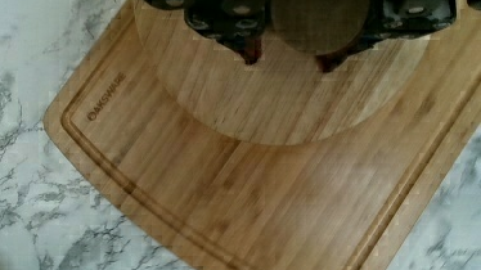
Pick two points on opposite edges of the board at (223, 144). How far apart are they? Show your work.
Actual size ≈ 32.2 cm
Endpoints: (52, 141), (459, 150)
Apparent size = √((459 - 52)² + (150 - 141)²) = 407 px
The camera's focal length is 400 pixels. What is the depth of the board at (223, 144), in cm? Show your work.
Depth = focal length × actual size / apparent size = 400 × 32.2 / 407 = 31.6 cm
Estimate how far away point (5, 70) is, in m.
0.39
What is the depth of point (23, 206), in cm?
35.6
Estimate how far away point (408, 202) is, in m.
0.29
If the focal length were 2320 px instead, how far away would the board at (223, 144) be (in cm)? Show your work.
Depth = focal length × actual size / apparent size = 2320 × 32.2 / 407 = 183.5 cm
